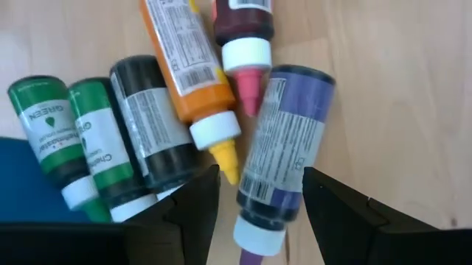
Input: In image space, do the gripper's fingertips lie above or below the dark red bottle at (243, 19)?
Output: Below
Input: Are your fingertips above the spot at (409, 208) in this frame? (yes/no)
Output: Yes
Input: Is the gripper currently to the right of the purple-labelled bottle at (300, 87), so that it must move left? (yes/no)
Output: No
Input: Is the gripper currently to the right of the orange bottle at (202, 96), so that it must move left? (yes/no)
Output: Yes
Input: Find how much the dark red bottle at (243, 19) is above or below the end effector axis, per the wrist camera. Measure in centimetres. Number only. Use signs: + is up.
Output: 7
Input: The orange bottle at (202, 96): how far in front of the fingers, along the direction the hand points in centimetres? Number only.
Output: 3
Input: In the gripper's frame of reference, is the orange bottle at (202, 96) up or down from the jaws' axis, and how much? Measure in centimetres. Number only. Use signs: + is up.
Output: 3
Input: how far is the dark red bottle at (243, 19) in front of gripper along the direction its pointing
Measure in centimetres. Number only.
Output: 4
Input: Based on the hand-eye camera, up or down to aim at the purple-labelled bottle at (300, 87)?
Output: up
